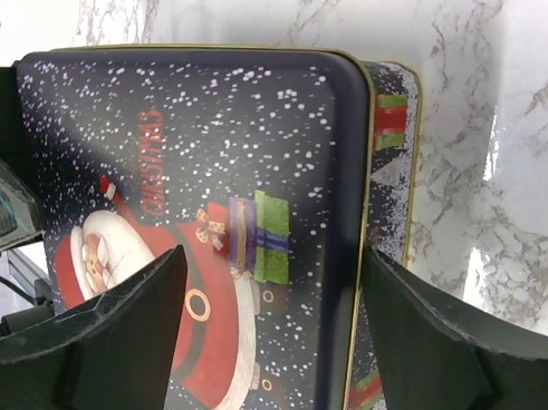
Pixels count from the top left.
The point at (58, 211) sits 235 millimeters from the camera.
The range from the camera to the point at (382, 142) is 137 millimeters.
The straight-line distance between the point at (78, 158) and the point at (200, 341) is 107 millimeters.
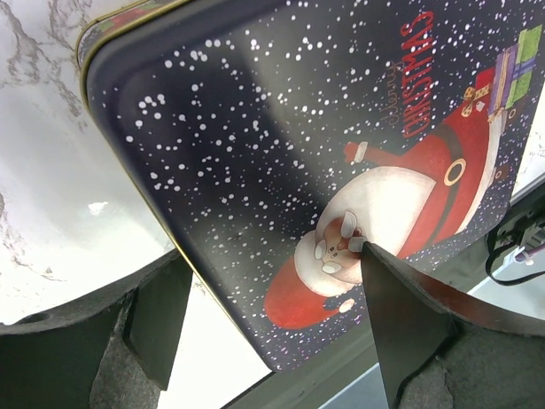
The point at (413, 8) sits 96 millimeters from the camera.
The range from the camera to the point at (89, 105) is 80 millimeters.
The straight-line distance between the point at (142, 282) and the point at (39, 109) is 77 millimeters.
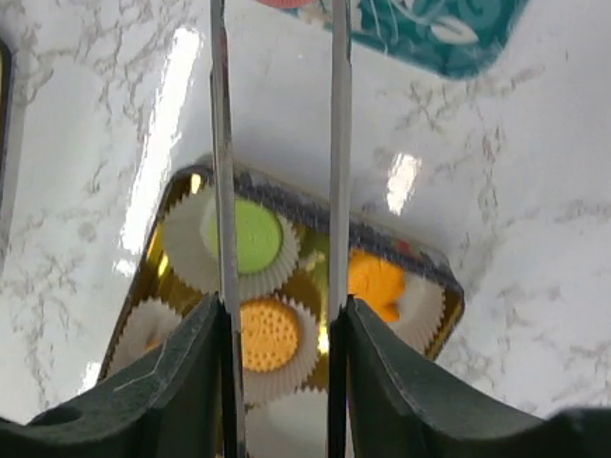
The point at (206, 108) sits 323 millimeters from the camera.
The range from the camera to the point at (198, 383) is 96 millimeters.
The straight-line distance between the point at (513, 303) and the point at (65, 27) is 317 millimeters.
